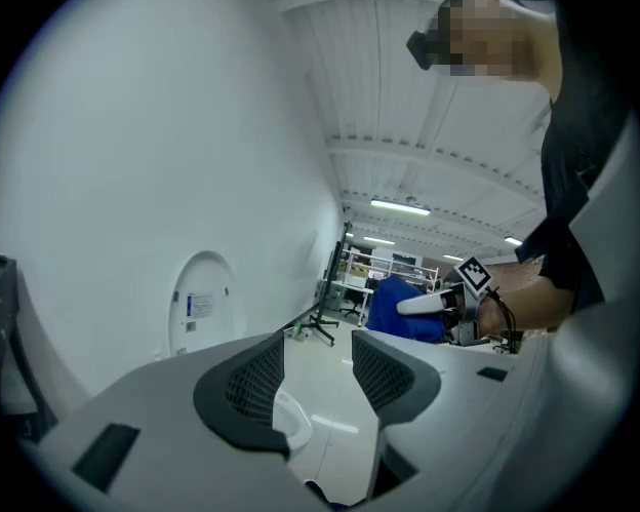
The distance from the camera to the point at x=441, y=198 minus the distance to the cloth at x=385, y=315 comes out to 255 centimetres.
Measured from the camera, the lid at x=200, y=304 is 51 centimetres away.
In camera coordinates, the point at x=305, y=263 has a depth of 223 centimetres.
The range from the camera to the point at x=447, y=150 is 157 centimetres.
With the point at x=266, y=267 set to zero depth, the point at x=332, y=273 sits at 109 centimetres.
From the viewpoint of this photo, the point at x=193, y=328 is 47 centimetres away.
